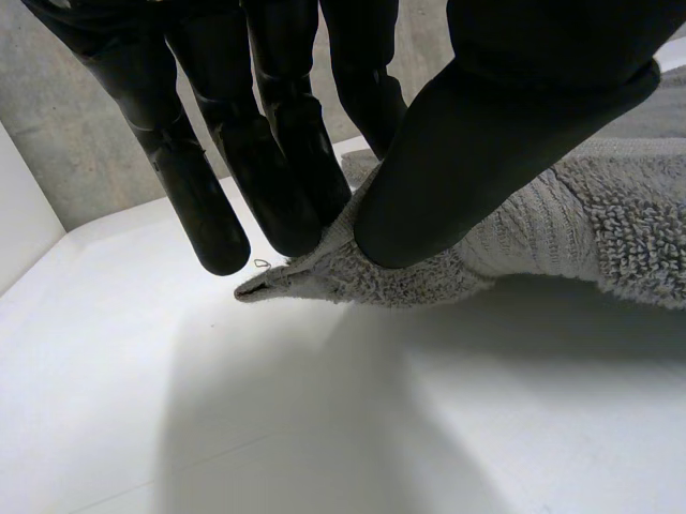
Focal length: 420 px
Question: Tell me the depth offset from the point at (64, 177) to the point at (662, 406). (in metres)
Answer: -0.461 meters.

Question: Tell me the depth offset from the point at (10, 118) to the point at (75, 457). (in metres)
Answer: -0.378 meters.

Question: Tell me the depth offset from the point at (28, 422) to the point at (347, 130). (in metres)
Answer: 0.466 meters.

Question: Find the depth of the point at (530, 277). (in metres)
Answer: 0.201 meters.

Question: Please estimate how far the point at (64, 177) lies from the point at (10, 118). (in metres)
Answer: 0.091 meters.

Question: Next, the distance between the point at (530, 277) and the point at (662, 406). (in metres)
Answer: 0.084 meters.

